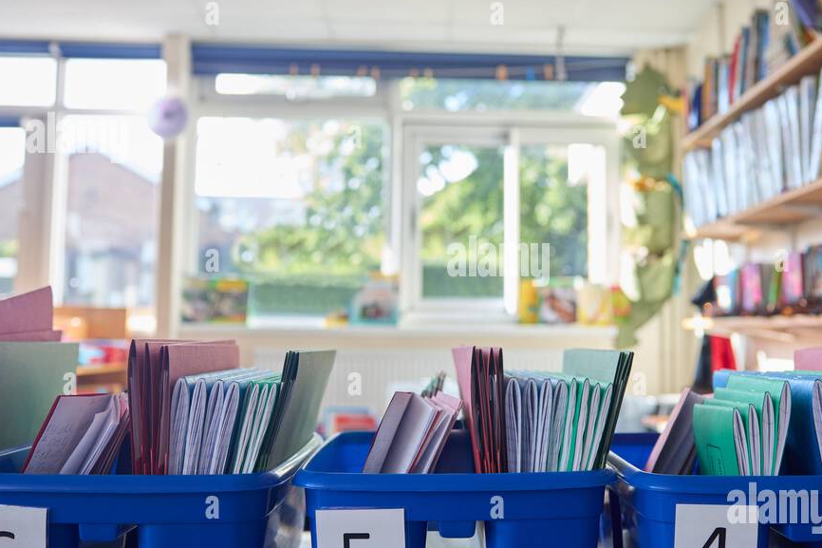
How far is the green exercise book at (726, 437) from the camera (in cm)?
73.3
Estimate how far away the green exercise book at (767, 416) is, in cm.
71.9
